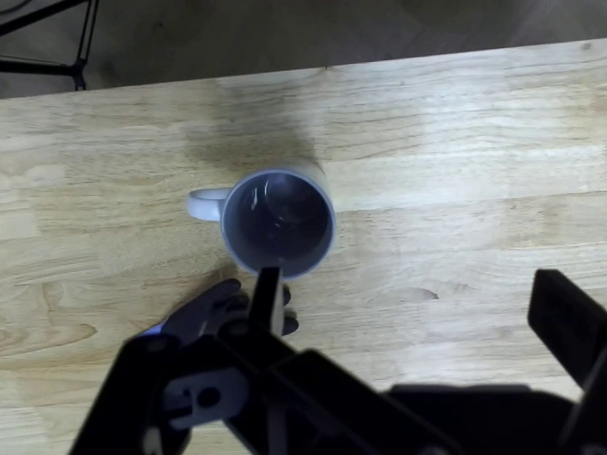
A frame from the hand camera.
Panning which way, left or right, would bring the handle through the centre of the view before it exits?
(1) right
(2) left
2

Would the test x < width / 2 evaluate to true for the handle?
(1) no
(2) yes
2

